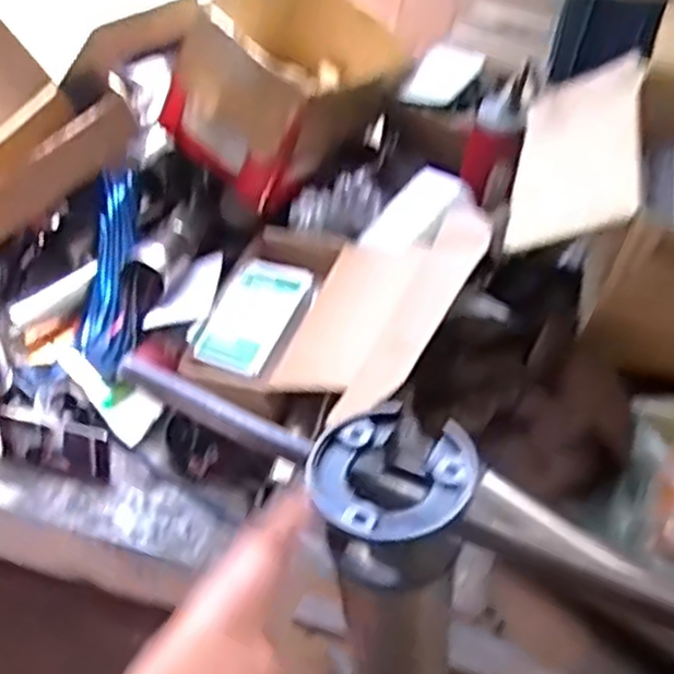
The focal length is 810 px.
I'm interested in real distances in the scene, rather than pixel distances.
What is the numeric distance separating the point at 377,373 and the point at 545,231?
0.739 feet

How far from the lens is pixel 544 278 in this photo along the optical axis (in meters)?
1.110

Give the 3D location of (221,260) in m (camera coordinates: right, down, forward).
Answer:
(-0.181, -0.112, 1.219)

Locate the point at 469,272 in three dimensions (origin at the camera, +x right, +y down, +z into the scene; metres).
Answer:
(0.143, -0.070, 1.000)

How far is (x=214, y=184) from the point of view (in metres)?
1.377

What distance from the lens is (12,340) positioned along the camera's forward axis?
3.723 feet

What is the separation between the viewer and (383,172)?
1.333 metres

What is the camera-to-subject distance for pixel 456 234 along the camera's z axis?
1.079 meters

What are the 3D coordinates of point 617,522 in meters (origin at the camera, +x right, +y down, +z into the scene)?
(0.280, 0.197, 0.893)

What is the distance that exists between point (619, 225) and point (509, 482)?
28.0 cm

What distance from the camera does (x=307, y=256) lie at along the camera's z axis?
3.835 ft

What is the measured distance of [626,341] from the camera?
96.0 centimetres

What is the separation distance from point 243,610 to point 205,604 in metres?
0.020

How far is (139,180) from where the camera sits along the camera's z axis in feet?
4.155

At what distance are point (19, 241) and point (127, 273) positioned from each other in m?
0.182

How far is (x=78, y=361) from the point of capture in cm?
114.2
